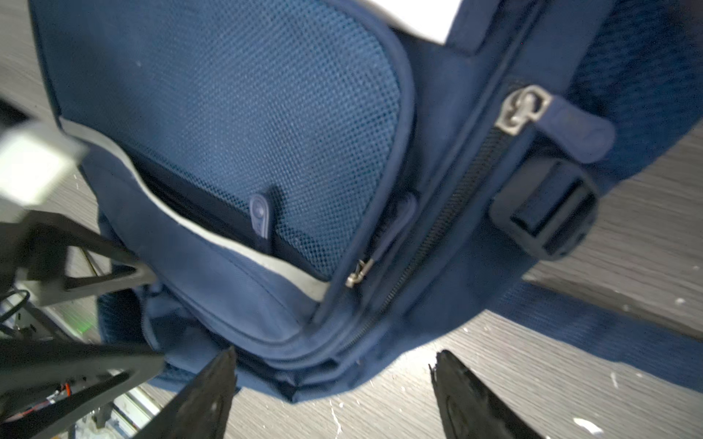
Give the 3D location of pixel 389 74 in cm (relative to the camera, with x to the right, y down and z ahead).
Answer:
(1.5, -4.0, 7.3)

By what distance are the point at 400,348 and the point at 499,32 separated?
0.131 m

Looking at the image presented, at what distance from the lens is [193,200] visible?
13.2 centimetres

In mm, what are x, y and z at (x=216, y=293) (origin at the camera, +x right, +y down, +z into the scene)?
(-72, 41, 145)

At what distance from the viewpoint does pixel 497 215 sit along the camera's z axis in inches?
3.57

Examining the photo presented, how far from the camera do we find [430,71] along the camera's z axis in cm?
7.7

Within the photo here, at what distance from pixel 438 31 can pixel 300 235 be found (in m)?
0.083

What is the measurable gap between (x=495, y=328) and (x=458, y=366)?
0.098 meters

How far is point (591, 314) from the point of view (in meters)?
0.136

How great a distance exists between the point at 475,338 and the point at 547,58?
0.147 m

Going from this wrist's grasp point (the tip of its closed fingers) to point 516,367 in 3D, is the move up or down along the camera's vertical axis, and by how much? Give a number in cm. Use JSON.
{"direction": "down", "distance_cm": 3.5}

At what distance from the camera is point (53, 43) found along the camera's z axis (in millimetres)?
143

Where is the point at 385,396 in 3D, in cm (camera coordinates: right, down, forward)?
(3.5, 12.3, 18.3)

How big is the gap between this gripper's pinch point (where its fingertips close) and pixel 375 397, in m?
0.122

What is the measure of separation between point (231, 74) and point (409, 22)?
0.225 ft

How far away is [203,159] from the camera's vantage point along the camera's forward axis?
0.121 meters

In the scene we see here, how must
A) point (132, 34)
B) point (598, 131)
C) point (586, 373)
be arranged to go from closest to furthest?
point (598, 131)
point (132, 34)
point (586, 373)

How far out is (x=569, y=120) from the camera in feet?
0.241

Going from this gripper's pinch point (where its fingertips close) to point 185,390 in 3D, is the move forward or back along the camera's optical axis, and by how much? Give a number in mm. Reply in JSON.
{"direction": "back", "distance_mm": 24}

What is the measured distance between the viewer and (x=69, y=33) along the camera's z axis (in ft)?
0.442

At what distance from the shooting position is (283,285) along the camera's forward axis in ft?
0.399

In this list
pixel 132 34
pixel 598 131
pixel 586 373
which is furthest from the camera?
pixel 586 373

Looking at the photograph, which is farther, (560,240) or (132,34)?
(132,34)

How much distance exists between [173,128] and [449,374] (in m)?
0.156

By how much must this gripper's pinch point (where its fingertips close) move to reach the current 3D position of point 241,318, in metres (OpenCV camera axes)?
(-0.053, 0.001, 0.044)

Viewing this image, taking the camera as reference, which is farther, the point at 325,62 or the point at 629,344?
the point at 629,344

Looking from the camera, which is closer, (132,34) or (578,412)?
(132,34)
